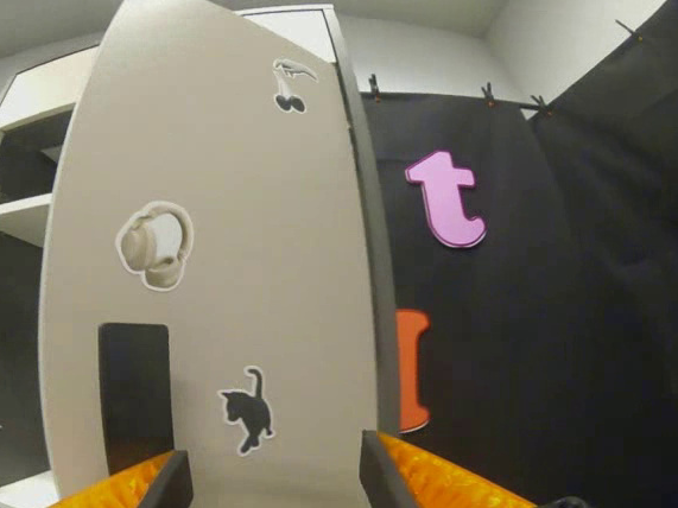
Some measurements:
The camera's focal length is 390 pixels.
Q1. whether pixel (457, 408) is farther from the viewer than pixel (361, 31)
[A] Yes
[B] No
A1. B

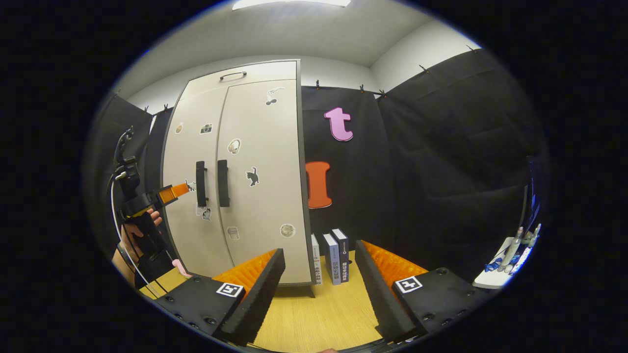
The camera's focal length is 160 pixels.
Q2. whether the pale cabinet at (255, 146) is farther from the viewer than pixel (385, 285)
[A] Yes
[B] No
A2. A

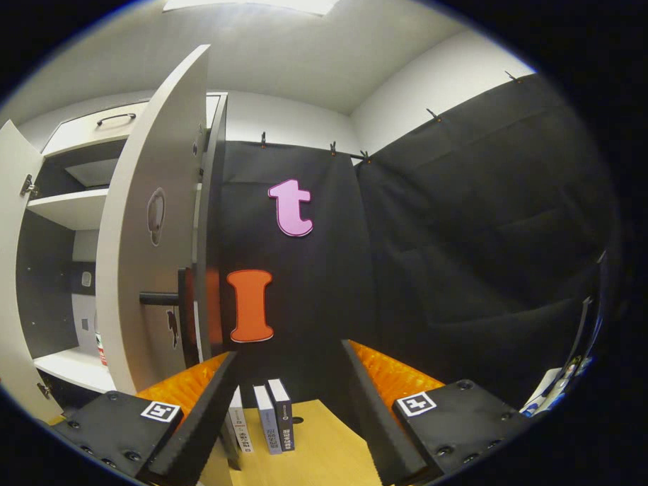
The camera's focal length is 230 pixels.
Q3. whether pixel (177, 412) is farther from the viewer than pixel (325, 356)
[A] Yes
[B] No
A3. B

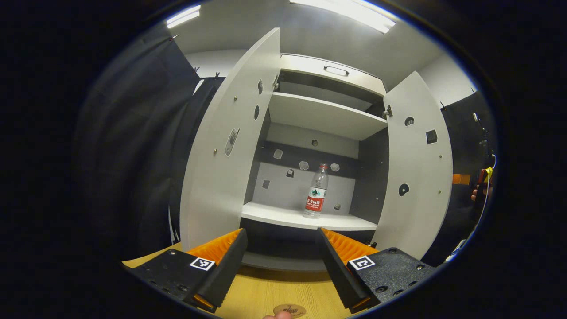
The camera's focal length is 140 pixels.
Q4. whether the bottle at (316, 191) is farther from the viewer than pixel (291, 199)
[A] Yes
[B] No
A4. B

